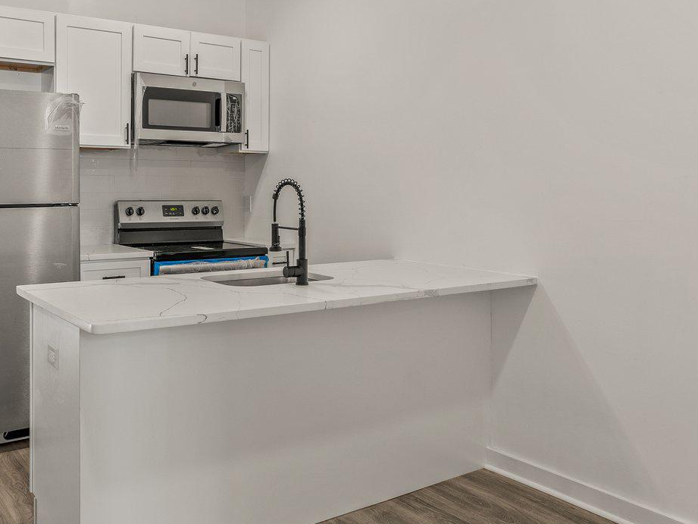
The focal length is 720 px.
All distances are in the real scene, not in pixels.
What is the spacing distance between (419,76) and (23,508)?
8.39ft

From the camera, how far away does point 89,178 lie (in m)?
4.25

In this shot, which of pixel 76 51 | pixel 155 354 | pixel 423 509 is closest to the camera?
pixel 155 354

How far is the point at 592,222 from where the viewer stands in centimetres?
283

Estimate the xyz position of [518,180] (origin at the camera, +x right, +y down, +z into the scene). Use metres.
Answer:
(0.71, -0.35, 3.07)

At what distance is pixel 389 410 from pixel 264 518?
0.64 m

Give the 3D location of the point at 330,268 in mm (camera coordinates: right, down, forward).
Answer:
(-98, 19, 3325)

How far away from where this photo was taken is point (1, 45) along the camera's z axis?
3573mm

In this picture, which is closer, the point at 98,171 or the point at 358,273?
the point at 358,273

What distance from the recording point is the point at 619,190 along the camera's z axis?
274 centimetres

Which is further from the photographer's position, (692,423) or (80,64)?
(80,64)

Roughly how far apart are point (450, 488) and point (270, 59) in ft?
9.32

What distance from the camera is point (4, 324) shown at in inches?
130

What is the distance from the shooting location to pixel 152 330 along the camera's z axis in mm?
2188

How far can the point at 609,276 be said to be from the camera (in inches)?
110

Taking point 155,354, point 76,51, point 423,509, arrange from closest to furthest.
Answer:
point 155,354, point 423,509, point 76,51

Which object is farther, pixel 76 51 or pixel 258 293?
pixel 76 51

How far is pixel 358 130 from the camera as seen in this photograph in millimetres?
3931

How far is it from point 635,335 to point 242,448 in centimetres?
147

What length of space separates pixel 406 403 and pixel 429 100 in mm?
1444

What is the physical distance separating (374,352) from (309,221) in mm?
1690

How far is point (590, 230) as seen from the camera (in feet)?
9.33

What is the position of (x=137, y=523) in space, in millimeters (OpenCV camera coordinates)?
(-666, 806, 2260)
